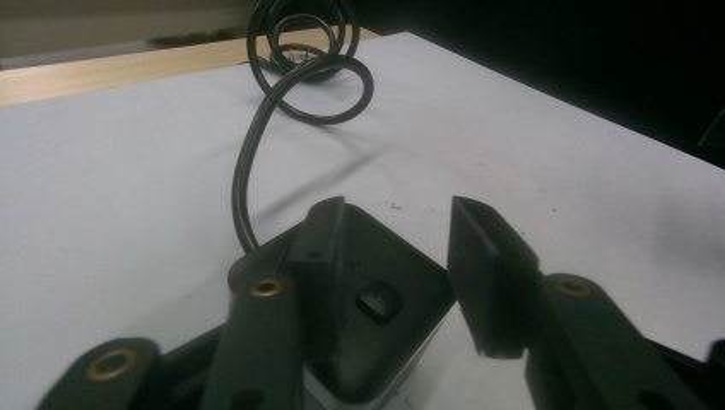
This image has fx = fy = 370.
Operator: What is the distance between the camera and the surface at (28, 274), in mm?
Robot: Around 159 millimeters.
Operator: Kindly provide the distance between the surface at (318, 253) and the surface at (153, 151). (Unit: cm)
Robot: Around 20.4 centimeters.
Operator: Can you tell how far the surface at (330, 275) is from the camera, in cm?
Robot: Around 7.5 centimeters.
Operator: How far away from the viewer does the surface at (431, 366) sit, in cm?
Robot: Around 16.4 centimeters.
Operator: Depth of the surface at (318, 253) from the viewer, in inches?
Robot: Around 3.0 inches.
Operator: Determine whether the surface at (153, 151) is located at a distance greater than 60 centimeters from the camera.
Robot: No.
